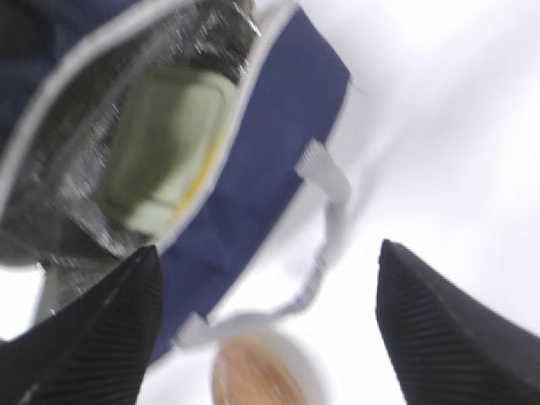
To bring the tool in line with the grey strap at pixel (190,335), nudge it left.
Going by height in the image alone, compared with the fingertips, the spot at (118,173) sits higher.
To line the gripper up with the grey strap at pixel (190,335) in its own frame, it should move 3.6 centimeters left and 7.0 centimeters down.
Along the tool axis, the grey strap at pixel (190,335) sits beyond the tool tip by 4.9 centimeters.
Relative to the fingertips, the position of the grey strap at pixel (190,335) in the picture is lower.
